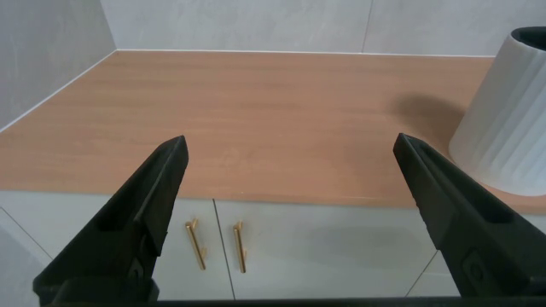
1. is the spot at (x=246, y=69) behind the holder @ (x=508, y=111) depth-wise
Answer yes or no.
yes
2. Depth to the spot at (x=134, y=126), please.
564 millimetres
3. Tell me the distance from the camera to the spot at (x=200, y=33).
865 millimetres
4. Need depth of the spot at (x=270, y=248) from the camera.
535 millimetres
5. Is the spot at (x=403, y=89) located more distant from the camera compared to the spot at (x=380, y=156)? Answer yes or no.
yes
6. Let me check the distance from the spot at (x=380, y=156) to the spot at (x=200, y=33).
679 millimetres
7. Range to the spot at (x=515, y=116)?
372 millimetres
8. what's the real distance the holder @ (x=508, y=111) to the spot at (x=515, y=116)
11 millimetres
